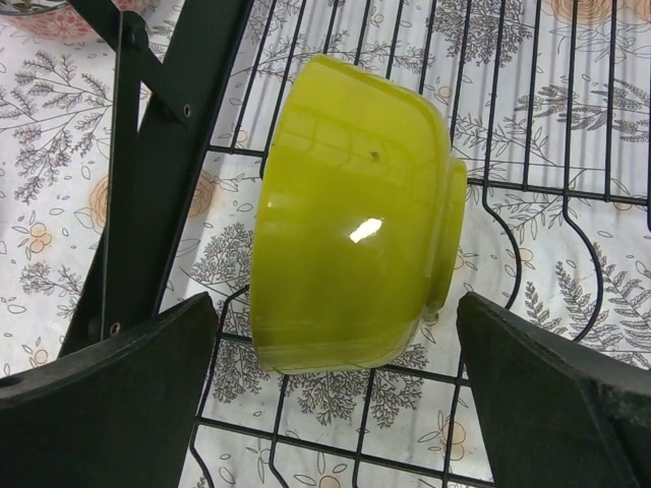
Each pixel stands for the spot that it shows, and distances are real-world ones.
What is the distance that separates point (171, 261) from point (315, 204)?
0.120 m

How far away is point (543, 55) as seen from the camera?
0.242 metres

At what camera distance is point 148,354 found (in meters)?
0.100

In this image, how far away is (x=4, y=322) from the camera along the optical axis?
0.240 meters

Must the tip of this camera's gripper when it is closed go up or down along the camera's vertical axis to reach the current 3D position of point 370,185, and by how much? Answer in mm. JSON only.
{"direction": "up", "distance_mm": 35}

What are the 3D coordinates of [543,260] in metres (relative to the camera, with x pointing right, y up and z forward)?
(0.106, -0.008, 0.211)

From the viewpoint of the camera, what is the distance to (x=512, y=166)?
0.743 ft

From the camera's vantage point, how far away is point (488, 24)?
0.829ft

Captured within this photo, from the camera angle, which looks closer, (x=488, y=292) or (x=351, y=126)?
(x=351, y=126)

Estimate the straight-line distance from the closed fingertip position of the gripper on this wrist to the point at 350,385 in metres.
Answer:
0.075

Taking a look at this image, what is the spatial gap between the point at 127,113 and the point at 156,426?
0.345 ft

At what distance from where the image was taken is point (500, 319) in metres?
0.111

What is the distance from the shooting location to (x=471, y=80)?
0.244 metres

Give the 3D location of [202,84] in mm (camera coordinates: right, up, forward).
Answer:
(-59, 76, 212)

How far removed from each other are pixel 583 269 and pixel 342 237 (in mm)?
155

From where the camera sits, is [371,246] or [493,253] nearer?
[371,246]

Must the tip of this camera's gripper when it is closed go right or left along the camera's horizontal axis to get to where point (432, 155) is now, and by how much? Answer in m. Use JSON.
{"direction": "right", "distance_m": 0.026}

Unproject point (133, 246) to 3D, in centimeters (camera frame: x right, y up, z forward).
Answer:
(-7.6, -0.1, 17.6)

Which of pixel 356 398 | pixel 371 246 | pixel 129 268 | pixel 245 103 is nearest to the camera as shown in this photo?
pixel 371 246

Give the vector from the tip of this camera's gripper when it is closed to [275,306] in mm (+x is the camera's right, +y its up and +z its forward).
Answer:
(-16, 4, -35)

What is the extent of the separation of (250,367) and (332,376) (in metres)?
0.040

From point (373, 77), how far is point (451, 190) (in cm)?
4.2

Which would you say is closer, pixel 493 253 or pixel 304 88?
pixel 304 88

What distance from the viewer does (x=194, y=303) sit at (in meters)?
0.133

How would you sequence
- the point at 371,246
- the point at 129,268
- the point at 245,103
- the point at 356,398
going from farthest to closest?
the point at 245,103 → the point at 356,398 → the point at 129,268 → the point at 371,246

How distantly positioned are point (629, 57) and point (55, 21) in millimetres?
310

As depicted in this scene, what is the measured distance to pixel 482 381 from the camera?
0.399 ft
